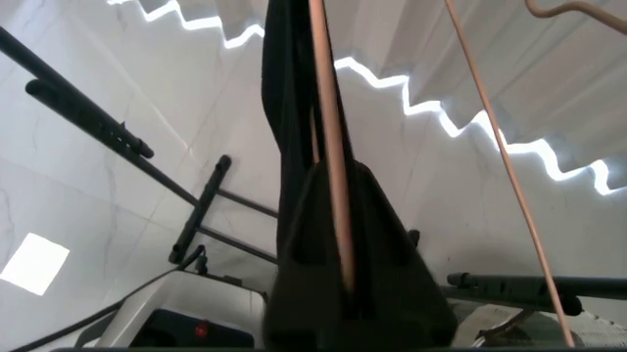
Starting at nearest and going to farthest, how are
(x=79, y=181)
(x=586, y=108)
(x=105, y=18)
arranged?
(x=586, y=108) → (x=79, y=181) → (x=105, y=18)

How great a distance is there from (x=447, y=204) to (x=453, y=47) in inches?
20.62

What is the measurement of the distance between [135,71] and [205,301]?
0.953 m

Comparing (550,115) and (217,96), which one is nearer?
(550,115)

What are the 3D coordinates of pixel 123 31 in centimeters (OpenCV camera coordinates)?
(-77.4, -58.2, 129.3)

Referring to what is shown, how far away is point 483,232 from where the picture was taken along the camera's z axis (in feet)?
3.630

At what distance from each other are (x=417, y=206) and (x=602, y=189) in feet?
2.283

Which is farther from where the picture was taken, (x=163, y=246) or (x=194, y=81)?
(x=194, y=81)

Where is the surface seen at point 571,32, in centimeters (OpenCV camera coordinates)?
(62.4, -34.0, 76.2)

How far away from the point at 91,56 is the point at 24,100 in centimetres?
29.2

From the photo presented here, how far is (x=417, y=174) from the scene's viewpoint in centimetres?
115.6

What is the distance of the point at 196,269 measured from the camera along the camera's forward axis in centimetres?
102.9

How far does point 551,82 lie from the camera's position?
0.916m

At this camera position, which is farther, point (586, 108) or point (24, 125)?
point (24, 125)

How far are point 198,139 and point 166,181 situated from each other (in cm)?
40.7

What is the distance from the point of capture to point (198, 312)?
792 millimetres

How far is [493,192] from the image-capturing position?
1141mm

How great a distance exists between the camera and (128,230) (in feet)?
3.521

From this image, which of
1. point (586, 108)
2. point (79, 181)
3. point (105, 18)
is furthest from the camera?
point (105, 18)

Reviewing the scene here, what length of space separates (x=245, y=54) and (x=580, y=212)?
1.391 meters

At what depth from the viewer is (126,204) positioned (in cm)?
109.8

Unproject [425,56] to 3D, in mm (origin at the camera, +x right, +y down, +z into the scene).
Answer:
(374, -390, 1053)

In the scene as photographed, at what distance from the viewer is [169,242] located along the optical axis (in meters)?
1.066
